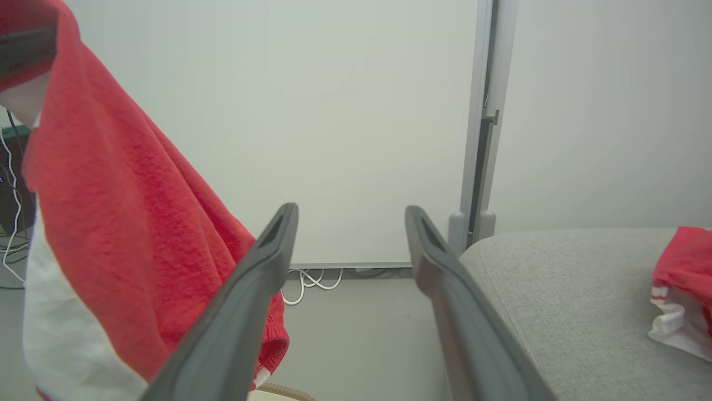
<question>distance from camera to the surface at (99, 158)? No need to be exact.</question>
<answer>about 12 centimetres</answer>
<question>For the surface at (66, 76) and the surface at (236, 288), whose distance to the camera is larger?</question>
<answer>the surface at (66, 76)</answer>
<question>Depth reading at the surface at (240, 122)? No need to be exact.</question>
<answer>about 68 centimetres</answer>
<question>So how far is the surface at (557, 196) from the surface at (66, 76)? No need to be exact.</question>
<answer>about 88 centimetres</answer>
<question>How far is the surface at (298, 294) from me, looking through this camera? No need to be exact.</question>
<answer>about 83 centimetres</answer>
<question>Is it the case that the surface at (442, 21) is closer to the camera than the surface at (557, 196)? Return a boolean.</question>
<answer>true</answer>
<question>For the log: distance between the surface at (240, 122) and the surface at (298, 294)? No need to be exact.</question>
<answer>about 52 centimetres</answer>
